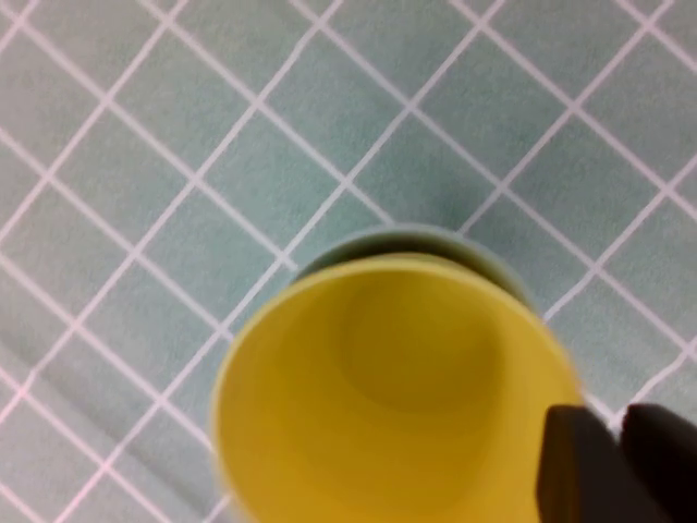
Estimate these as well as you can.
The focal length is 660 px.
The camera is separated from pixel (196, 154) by 27.6cm.
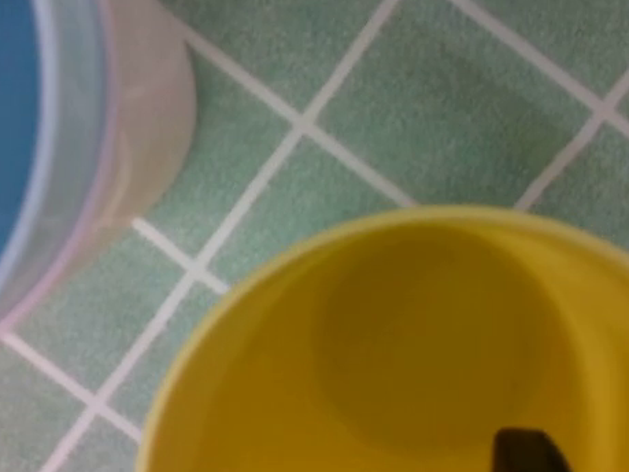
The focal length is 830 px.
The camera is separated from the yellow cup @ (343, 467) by 17.5cm.
